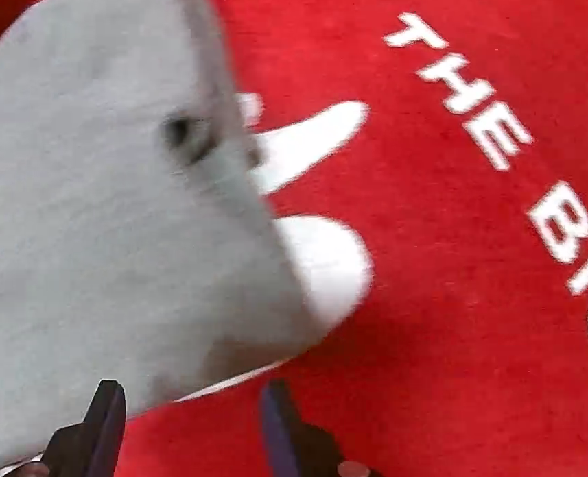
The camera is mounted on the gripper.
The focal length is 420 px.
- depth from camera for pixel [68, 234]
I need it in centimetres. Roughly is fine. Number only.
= 17
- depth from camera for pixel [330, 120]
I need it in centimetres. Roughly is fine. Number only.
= 21
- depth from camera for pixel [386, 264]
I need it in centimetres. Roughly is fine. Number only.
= 19
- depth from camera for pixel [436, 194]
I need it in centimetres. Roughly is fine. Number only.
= 19
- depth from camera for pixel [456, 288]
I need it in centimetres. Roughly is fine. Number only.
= 18
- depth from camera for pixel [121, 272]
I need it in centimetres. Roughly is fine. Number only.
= 16
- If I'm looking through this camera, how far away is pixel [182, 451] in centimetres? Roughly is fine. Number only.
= 19
